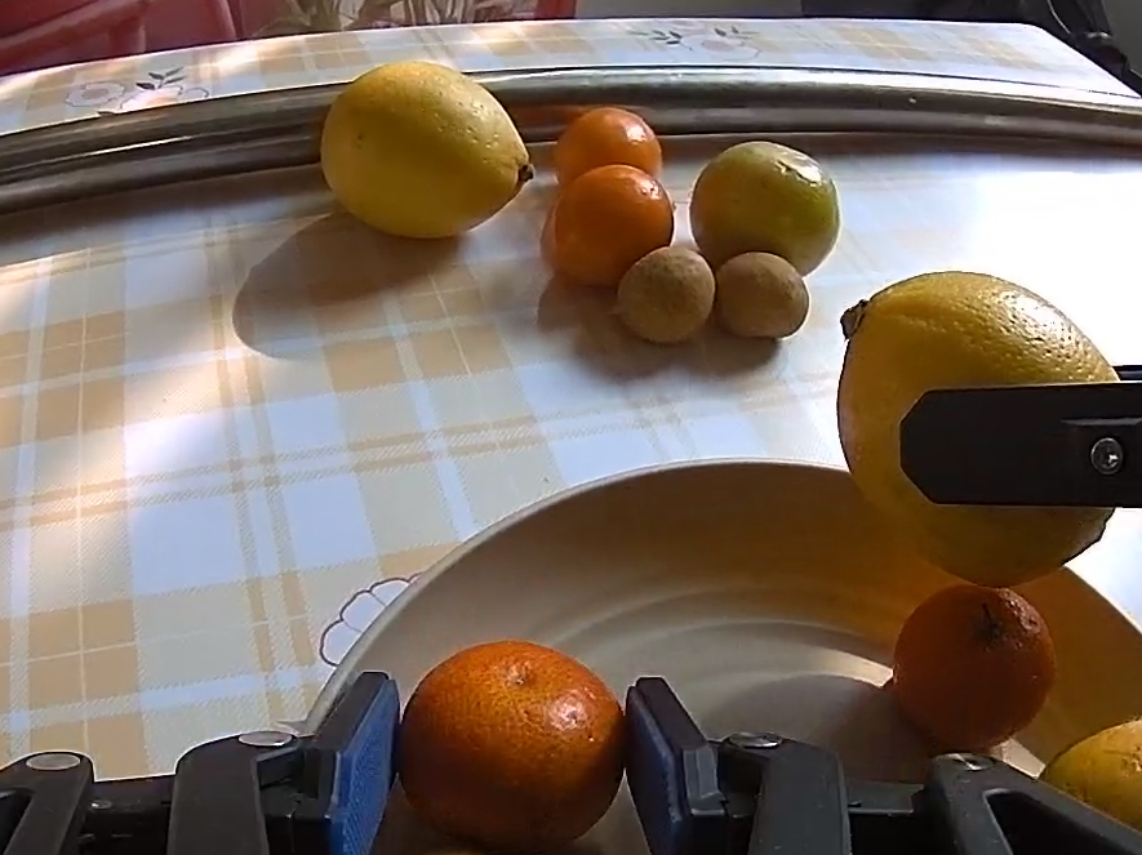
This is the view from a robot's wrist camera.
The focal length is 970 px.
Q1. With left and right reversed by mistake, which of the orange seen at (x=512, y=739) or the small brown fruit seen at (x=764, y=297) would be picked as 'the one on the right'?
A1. the orange

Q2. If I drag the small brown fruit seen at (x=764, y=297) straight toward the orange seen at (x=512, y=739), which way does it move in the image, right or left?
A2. left

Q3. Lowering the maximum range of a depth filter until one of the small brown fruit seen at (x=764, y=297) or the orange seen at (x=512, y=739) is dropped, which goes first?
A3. the small brown fruit

